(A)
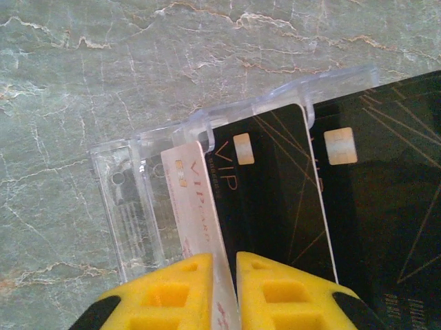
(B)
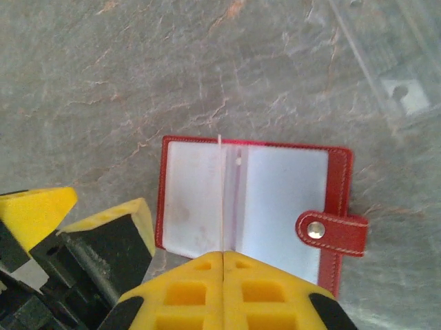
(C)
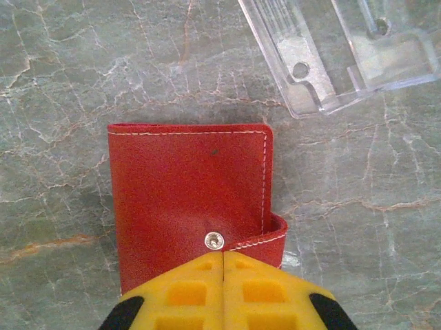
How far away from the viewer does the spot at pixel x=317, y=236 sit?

about 135 mm

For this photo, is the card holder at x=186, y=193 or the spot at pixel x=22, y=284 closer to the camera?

the card holder at x=186, y=193

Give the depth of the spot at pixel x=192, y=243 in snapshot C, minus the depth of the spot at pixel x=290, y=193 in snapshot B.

-67 mm

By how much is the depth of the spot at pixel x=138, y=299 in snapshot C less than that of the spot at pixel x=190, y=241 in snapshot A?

53 mm

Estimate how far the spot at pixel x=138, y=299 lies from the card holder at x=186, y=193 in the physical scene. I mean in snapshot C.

about 58 mm

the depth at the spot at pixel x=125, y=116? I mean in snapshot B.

about 281 mm

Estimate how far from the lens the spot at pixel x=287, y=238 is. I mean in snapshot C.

about 137 mm

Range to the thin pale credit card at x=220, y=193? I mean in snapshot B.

about 216 mm

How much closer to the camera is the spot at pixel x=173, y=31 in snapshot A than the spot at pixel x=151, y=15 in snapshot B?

100 mm

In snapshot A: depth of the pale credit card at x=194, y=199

about 105 mm

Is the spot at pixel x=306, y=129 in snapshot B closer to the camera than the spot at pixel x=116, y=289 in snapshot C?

no

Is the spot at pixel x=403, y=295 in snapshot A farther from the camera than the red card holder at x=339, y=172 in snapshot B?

no

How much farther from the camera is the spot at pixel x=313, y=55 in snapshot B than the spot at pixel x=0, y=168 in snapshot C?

33 mm

